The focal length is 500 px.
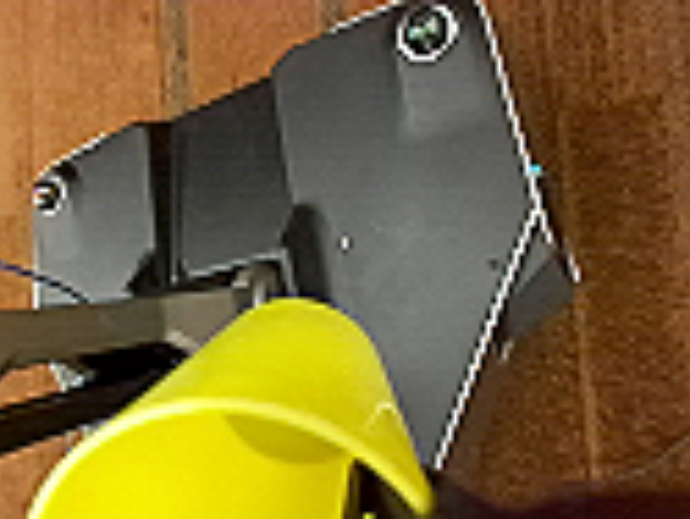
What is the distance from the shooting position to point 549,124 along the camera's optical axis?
2.319 ft

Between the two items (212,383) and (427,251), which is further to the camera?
(427,251)

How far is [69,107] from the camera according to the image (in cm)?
104.9

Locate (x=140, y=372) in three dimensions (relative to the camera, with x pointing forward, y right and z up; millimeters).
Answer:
(349, -147, -81)

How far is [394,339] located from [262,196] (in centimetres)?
23.7

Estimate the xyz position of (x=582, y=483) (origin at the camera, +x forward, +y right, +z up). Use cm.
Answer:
(68.6, 31.5, -29.9)

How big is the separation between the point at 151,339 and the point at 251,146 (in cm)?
31.9

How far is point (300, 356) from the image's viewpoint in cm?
14.1

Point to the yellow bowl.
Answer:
(251, 416)

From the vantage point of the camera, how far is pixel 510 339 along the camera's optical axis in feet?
1.442

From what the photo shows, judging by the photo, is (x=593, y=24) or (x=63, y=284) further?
(x=593, y=24)

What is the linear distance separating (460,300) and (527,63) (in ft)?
1.425

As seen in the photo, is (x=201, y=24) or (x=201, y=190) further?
(x=201, y=24)

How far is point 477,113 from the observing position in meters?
0.471

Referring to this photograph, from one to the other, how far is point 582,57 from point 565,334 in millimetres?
375

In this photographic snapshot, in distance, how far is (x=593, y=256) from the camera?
0.687 metres

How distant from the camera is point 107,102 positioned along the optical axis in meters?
1.008

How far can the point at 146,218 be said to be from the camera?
24.23 inches
